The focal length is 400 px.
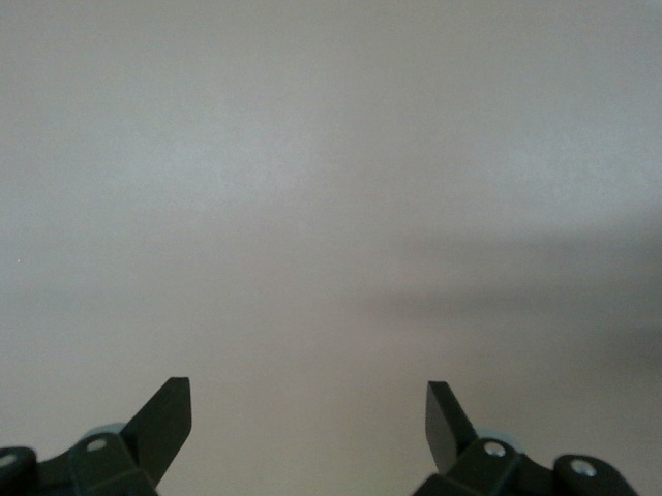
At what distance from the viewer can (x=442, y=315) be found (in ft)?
1.950

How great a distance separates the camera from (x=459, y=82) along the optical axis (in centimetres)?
55.1

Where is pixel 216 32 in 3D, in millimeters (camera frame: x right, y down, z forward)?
(-164, -306, 554)

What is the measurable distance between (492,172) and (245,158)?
35.2 centimetres

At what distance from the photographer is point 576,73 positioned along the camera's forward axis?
0.544 meters

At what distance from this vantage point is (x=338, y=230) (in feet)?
1.915

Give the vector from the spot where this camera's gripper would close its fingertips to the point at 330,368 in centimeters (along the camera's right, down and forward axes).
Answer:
(0.5, 11.5, 44.7)

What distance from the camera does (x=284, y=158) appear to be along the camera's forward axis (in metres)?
0.573

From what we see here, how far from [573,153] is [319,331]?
444 mm

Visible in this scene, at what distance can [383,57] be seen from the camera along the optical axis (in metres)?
0.550

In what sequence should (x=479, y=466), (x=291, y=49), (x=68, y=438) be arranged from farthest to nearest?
1. (x=68, y=438)
2. (x=291, y=49)
3. (x=479, y=466)

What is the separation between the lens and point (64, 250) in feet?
1.974

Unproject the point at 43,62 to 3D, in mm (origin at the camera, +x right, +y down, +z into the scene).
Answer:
(-414, -271, 567)

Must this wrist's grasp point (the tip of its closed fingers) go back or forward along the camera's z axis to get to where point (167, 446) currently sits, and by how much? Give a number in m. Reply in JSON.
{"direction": "back", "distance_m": 0.034}

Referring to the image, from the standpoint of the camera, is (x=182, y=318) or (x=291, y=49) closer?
(x=291, y=49)

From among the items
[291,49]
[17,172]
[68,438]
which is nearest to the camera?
[291,49]

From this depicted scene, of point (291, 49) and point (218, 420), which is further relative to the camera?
point (218, 420)

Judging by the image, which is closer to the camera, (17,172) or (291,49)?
(291,49)

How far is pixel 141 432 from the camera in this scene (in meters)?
0.115

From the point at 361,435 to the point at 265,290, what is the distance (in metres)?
0.272

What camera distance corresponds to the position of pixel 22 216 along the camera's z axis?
597 millimetres

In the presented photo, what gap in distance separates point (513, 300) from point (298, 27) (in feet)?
1.623

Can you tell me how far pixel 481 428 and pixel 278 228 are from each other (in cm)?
43.2

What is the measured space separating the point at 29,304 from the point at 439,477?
0.723 meters

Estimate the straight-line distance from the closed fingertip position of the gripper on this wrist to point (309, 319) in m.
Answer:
0.441

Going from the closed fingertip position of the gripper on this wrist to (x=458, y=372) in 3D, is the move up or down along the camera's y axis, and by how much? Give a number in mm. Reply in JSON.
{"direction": "down", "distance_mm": 120}

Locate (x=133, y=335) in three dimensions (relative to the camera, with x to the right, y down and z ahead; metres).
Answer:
(-0.309, 0.128, 0.616)
